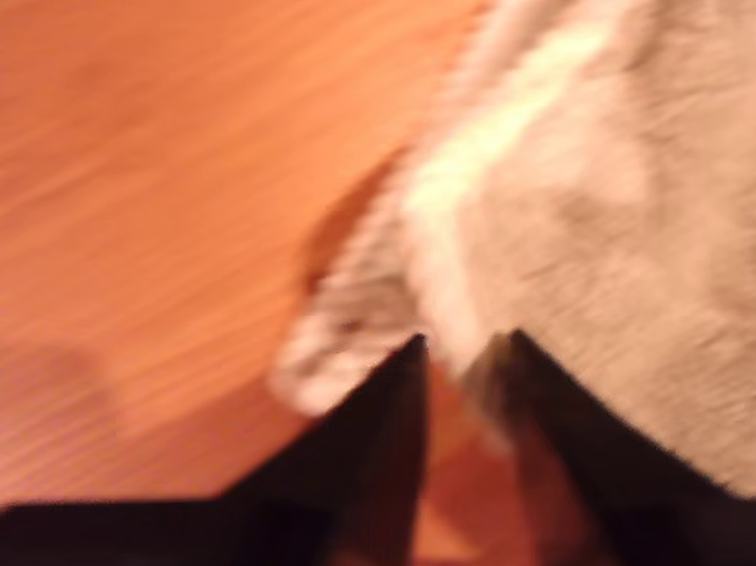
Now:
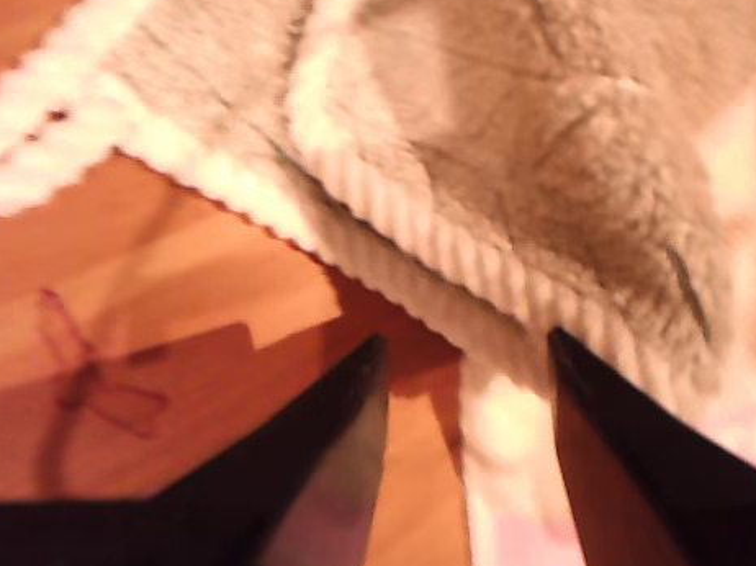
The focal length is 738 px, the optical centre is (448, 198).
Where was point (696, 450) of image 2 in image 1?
on the gripper
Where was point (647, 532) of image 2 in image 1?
on the gripper
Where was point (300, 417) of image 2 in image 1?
on the gripper
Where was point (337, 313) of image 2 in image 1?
hidden
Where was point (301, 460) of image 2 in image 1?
on the gripper
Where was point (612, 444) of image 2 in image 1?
on the gripper
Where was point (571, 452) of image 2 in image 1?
on the gripper
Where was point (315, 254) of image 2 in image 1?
hidden
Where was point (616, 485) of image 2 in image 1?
on the gripper
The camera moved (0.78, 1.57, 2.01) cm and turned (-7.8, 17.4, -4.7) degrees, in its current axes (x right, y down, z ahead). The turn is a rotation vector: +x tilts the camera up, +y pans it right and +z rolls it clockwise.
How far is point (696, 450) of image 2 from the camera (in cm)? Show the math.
In image 1: it moves with the camera, so can't triangulate
Estimated depth ~ 8.8 cm
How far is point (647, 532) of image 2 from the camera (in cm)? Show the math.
In image 1: it moves with the camera, so can't triangulate
Estimated depth ~ 8.3 cm
